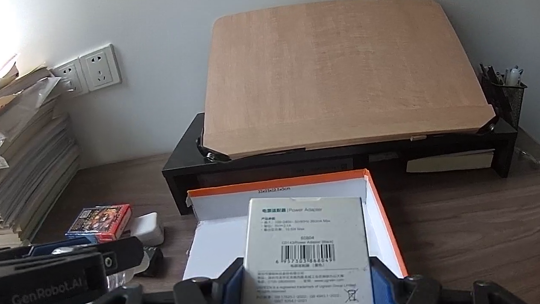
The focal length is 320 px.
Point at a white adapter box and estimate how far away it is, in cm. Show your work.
Location: (306, 288)
Endpoints: (244, 275), (370, 273)
Apparent size = √((370 - 244)² + (275 - 273)²) = 126 px
Actual size ≈ 5.1 cm
Distance = focal length × actual size / apparent size = 320 × 5.1 / 126 = 13.0 cm
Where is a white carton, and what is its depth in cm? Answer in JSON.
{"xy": [221, 209], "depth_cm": 39.9}
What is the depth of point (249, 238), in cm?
13.5
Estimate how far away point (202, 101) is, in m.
0.554
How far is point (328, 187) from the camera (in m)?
0.387
